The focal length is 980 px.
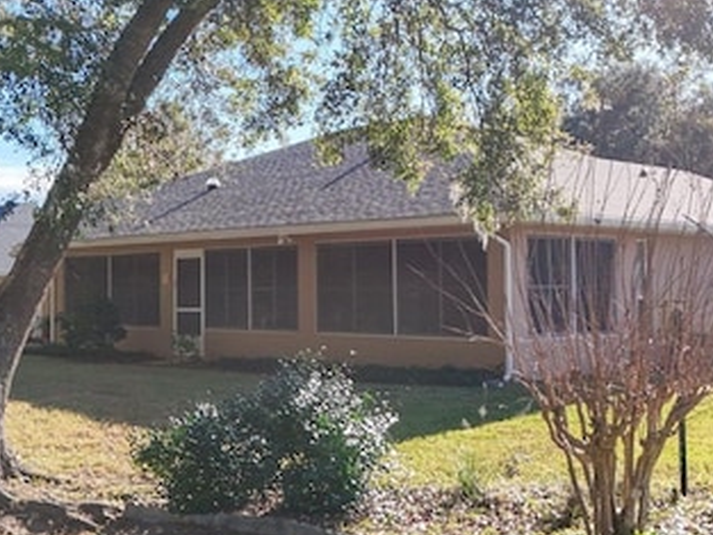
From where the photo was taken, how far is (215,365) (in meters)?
18.9

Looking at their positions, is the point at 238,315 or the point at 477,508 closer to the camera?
the point at 477,508

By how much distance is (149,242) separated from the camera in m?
21.1

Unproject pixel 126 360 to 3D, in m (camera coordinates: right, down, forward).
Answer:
(-4.90, 1.99, 20.54)

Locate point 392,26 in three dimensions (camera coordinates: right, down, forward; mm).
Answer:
(350, -2352, 9503)

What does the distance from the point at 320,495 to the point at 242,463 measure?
1.89 feet

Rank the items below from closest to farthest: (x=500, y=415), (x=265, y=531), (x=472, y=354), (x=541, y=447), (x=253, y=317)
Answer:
(x=265, y=531) → (x=541, y=447) → (x=500, y=415) → (x=472, y=354) → (x=253, y=317)

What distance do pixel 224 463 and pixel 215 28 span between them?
4903mm

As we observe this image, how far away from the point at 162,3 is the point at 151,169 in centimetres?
284

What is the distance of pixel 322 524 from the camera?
20.7 feet

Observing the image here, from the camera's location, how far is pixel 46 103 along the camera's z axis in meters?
7.70

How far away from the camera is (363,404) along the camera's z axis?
7.00m

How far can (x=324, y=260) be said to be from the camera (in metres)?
17.8

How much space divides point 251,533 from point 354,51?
204 inches

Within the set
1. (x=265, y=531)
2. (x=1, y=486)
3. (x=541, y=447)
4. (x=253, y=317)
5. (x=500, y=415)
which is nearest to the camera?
(x=265, y=531)

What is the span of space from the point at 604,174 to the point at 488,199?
37.4 ft

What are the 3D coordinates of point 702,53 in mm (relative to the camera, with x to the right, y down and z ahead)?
(2726, -1693, 7864)

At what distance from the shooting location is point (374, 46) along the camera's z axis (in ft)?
31.8

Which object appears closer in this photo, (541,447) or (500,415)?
(541,447)

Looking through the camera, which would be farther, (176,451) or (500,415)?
(500,415)

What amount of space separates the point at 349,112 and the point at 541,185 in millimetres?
2021

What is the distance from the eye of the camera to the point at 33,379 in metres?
17.1

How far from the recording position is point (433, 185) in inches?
641
